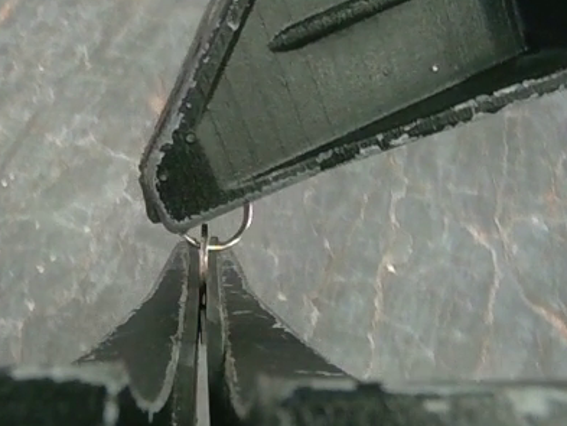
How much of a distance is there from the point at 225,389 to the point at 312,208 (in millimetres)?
384

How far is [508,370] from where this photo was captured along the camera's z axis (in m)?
0.40

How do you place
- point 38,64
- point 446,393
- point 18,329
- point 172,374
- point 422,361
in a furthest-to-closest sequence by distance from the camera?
1. point 38,64
2. point 422,361
3. point 18,329
4. point 172,374
5. point 446,393

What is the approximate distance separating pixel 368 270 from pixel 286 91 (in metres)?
0.33

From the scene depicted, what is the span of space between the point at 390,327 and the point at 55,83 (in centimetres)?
31.6

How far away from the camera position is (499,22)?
0.11 meters

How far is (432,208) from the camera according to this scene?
467mm

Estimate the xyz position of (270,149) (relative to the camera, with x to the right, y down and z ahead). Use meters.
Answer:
(-0.003, -0.011, 0.109)

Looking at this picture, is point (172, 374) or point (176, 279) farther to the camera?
point (176, 279)

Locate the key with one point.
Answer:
[205, 246]

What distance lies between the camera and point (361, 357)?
1.276 ft

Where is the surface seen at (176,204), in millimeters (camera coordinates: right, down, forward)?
(-19, -2, 108)

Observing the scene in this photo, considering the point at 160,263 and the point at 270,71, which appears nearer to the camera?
the point at 270,71

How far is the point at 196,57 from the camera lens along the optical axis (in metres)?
0.10

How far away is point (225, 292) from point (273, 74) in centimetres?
3.8

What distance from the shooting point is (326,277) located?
41.8 cm

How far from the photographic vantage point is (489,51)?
0.11 meters

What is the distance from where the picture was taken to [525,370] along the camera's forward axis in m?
0.40
